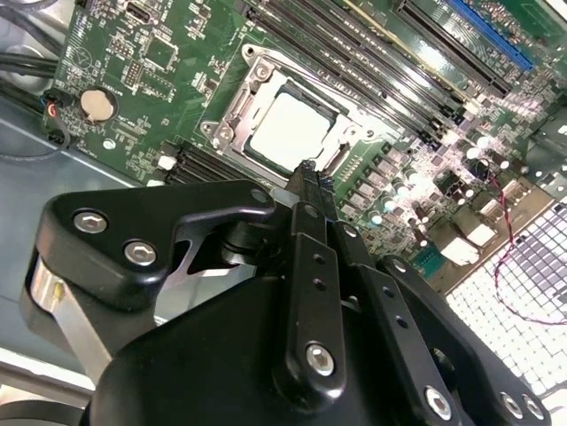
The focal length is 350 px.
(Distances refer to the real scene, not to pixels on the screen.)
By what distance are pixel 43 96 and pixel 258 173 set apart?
0.139m

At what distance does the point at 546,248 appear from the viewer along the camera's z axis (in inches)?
8.49

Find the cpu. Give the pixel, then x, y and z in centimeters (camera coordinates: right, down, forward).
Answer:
(288, 133), at (0.4, -5.0, 22.8)

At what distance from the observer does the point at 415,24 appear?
0.199 meters

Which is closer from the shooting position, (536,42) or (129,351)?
(129,351)

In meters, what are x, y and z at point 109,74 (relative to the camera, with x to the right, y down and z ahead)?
(-0.108, -0.085, 0.217)

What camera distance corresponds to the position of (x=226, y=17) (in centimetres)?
20.2

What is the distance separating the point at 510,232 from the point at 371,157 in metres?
0.100

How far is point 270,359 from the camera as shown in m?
0.066

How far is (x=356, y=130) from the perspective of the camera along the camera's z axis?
0.231 metres

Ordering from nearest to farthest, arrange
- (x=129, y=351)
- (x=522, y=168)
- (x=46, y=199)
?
(x=129, y=351) → (x=46, y=199) → (x=522, y=168)

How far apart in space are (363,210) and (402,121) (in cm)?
7.2

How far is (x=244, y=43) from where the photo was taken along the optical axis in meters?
0.209

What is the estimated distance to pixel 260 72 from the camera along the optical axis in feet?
0.693

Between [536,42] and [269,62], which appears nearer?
[536,42]

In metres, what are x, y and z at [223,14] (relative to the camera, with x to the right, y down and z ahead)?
(-0.034, -0.113, 0.201)

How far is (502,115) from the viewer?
0.760 feet

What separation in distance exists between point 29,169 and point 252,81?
144mm
